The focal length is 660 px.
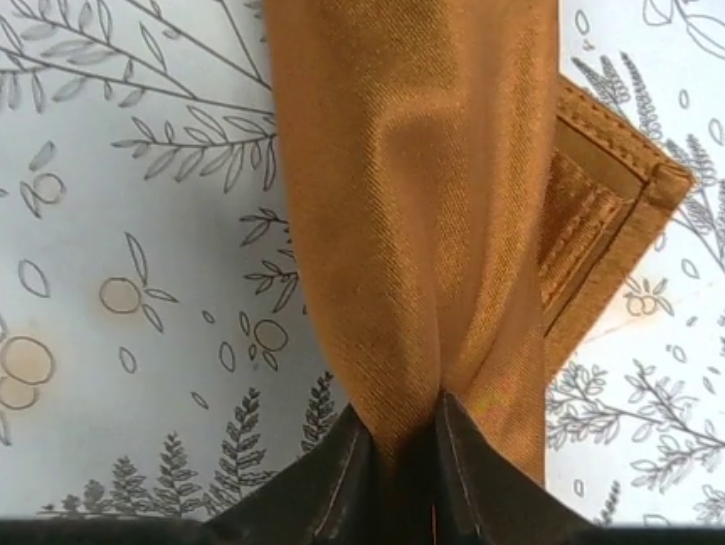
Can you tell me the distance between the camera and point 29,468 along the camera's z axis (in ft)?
0.489

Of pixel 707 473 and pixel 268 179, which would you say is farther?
pixel 707 473

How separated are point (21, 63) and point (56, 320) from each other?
5.3 cm

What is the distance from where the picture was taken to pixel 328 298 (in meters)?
0.126

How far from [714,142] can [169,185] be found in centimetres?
13.8

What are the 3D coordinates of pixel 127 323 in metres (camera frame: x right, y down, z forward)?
(-0.052, 0.012, 0.150)

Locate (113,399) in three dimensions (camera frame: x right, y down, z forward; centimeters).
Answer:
(-5.6, 2.9, 15.1)

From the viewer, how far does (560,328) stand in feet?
0.518

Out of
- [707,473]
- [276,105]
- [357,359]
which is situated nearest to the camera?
[357,359]

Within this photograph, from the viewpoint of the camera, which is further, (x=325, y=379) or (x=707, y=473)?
(x=707, y=473)

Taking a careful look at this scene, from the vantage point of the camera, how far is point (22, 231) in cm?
14.5

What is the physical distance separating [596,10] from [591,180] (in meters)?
0.044

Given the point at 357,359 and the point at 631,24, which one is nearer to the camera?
the point at 357,359

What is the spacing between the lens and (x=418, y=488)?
11.8 centimetres

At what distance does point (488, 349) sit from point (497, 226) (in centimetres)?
2.6

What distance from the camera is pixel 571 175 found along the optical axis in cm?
15.3

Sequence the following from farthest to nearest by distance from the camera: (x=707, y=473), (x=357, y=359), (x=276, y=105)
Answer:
1. (x=707, y=473)
2. (x=276, y=105)
3. (x=357, y=359)

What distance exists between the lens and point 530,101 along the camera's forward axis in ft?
0.449

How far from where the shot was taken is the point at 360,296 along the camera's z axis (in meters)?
0.123

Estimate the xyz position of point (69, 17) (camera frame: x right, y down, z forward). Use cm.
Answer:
(-6.0, -5.2, 14.4)

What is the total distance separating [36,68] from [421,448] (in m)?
0.110

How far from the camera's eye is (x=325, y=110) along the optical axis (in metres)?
0.129
